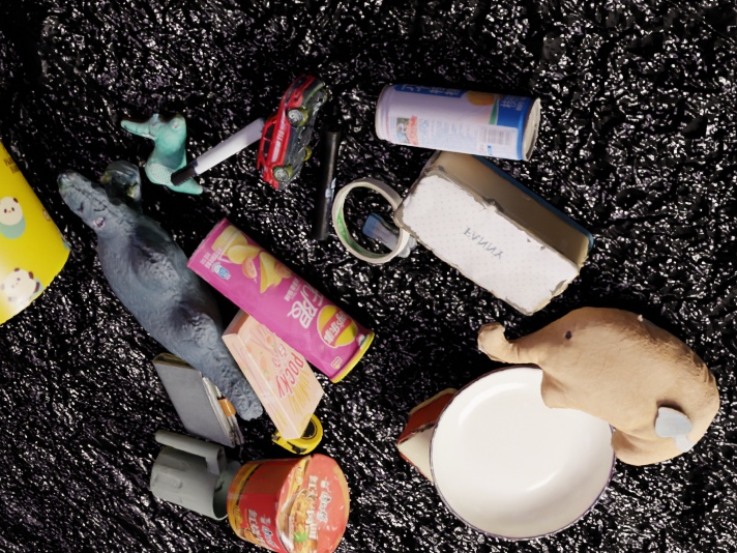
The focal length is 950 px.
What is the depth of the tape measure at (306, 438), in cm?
117.7
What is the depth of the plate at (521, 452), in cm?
99.9
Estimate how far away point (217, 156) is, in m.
0.961
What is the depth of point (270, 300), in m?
1.007
